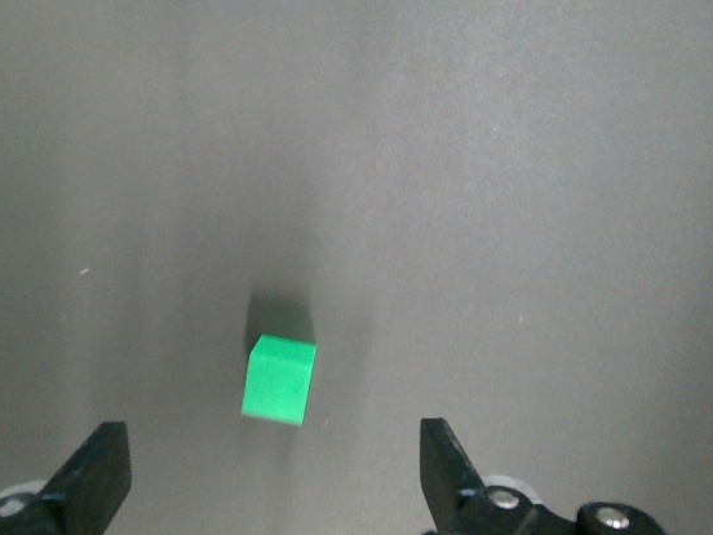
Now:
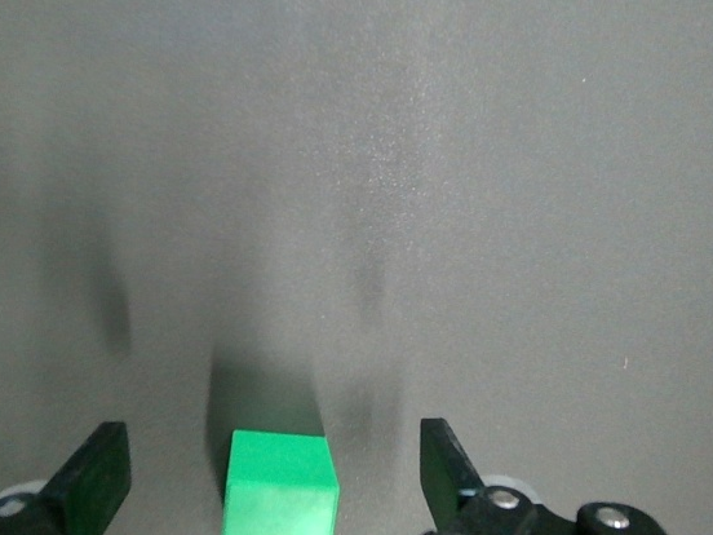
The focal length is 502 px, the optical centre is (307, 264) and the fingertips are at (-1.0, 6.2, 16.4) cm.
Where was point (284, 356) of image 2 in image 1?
[294, 292]
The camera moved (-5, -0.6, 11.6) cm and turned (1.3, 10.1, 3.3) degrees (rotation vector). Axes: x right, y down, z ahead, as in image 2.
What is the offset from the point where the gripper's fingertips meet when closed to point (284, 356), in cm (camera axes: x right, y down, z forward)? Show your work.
Same point in image 1: (294, 292)
Lens distortion: small
Corrected for the turn = (294, 292) rotated by (-1.3, -10.1, -3.3) degrees = (206, 307)
Shift in x = 206 − 284 = -78 px
Pixels from centre = 206 − 307 = -101 px
Depth = (focal length × move right − pixels from centre × move ahead) / shift = (502 × (-5) − (-101) × 11.6) / (-78) = (-2510 − (-1171.6)) / (-78) = -1338.4 / (-78) = 17.2 cm
Right of the camera = (x − centre x) × depth / focal length = (284 − 307) × 17.2 / 502 = -0.8 cm
Down from the camera = (y − centre y) × depth / focal length = (356 − 264) × 17.2 / 502 = 3.2 cm
Offset = (right, down, depth) − fingertips = (-0.8, 3.2, 17.2) − (-1.0, 6.2, 16.4) = (0.2, -3.0, 0.8) cm
Would the fingertips close on that exact spot? no
